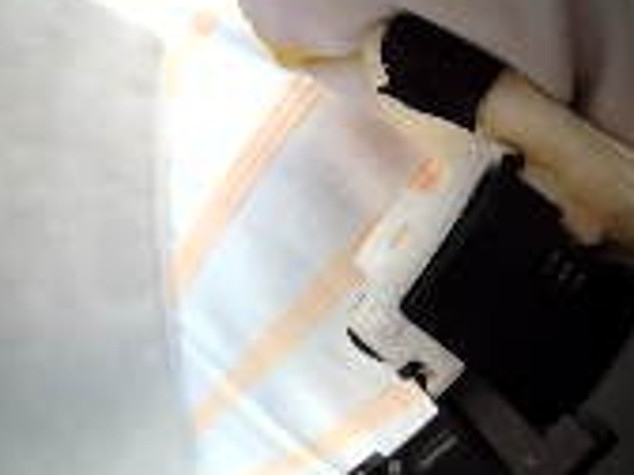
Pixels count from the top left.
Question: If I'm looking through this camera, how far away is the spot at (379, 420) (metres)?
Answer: Approx. 0.134m.

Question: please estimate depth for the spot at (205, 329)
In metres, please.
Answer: Approx. 0.149m.

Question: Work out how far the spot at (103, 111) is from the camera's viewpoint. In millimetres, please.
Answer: Approx. 97mm.

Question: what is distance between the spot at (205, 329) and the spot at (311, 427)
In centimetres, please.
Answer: Approx. 8.4cm.

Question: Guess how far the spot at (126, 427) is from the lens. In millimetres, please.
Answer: Approx. 115mm.

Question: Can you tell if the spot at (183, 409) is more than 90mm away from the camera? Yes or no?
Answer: Yes.

